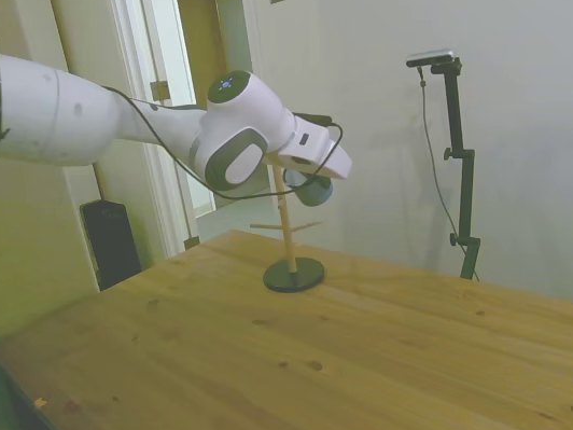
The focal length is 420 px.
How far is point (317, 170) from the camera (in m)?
0.75
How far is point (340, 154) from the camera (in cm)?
71.1
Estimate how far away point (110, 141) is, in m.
0.51
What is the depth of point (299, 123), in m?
0.70
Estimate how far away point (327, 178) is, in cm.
85.2
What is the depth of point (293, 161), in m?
0.70
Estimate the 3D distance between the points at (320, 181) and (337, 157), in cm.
13.1
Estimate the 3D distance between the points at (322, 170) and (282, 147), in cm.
9.4
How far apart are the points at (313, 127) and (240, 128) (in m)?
0.13
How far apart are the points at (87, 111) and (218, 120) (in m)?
0.18
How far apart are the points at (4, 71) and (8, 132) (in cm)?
5.9
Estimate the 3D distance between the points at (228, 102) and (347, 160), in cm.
23.8
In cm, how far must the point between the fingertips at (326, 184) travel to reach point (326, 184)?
1.8
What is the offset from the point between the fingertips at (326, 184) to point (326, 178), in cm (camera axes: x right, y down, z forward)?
-0.2, -1.3, -2.7
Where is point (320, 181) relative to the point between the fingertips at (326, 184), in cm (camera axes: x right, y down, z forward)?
-1.6, -0.7, -4.5
